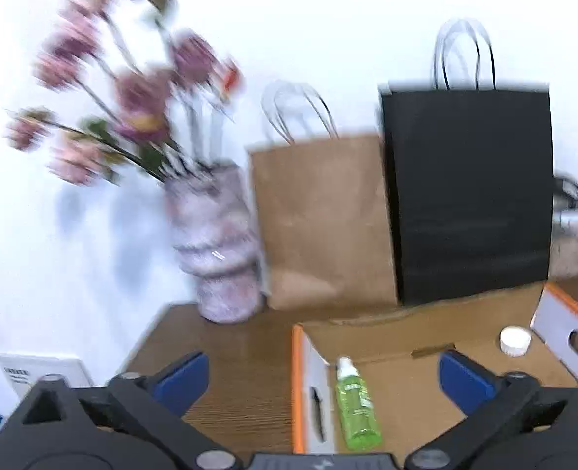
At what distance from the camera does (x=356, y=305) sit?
1.852 ft

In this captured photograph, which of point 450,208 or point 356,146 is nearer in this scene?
point 450,208

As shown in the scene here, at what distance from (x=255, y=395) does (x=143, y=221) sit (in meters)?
0.413

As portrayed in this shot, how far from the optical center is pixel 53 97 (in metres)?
0.592

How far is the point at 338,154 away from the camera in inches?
21.00

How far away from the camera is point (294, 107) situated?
0.567 m

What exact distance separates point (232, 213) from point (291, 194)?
9.7cm

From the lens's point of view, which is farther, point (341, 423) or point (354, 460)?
point (341, 423)

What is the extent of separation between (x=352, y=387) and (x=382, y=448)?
0.075 m

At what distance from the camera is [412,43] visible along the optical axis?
1.680ft

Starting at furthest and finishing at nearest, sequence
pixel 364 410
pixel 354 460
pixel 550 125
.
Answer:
pixel 550 125
pixel 364 410
pixel 354 460

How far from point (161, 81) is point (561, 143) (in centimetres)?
66.2

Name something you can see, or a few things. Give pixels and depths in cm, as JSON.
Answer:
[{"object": "brown paper bag", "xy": [322, 221], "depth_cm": 55.8}, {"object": "small white jar", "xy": [514, 340], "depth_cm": 37.7}, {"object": "black paper bag", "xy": [469, 191], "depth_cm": 47.5}, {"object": "green spray bottle", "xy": [356, 407], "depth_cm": 32.5}]

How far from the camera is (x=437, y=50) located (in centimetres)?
50.8

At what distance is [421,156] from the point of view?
473 millimetres

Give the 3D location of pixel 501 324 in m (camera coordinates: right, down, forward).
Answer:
(0.274, 0.113, 0.407)

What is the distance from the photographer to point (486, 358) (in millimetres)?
382

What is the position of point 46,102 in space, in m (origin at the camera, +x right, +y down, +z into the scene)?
(-0.500, -0.277, 0.597)
